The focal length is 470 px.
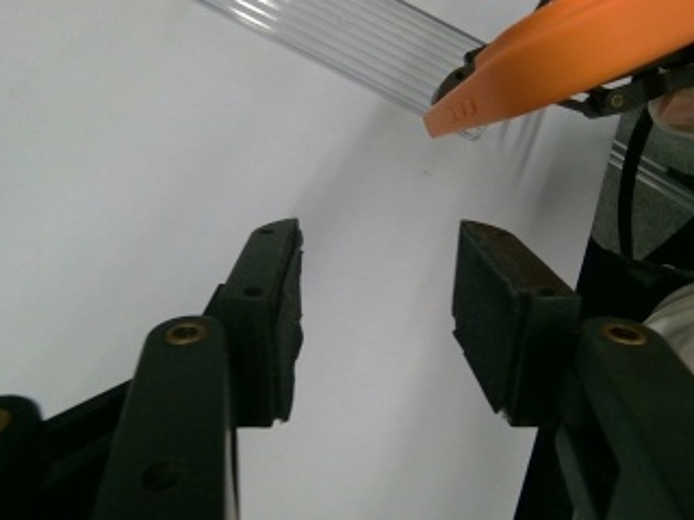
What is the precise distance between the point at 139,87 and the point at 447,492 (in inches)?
11.85

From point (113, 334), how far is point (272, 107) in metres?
0.17

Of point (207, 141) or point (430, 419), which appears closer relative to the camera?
point (430, 419)

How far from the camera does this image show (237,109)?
307 mm

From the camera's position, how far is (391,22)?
0.36 m

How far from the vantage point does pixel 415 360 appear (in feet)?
0.88

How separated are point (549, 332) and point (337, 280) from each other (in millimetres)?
203

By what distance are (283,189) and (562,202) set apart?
0.647 ft

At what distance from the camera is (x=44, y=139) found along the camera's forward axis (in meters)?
0.27

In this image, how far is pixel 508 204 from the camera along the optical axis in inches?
12.69

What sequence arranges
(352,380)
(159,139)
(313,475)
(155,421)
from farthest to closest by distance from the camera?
(159,139)
(352,380)
(313,475)
(155,421)

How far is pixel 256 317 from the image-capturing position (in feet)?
0.25

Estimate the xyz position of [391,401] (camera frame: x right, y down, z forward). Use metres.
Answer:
(0.024, 0.078, 0.257)

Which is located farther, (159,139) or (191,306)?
(159,139)

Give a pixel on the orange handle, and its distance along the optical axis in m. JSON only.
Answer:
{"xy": [582, 55], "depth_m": 0.072}

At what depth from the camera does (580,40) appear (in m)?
0.07

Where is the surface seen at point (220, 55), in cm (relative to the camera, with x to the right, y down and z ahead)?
(-8.7, -14.0, 32.0)

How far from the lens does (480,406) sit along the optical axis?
266 mm
